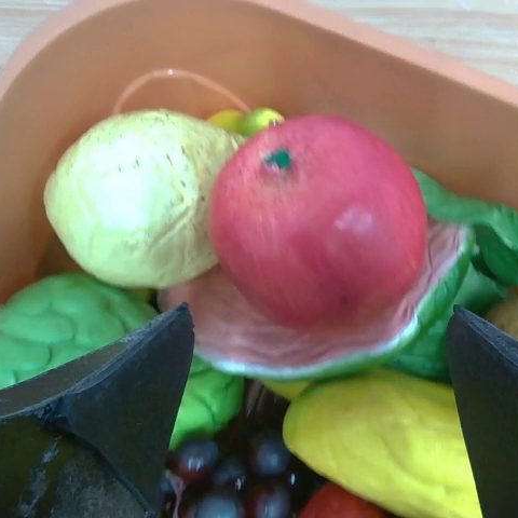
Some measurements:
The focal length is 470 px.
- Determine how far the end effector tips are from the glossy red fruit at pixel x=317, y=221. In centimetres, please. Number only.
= 3.1
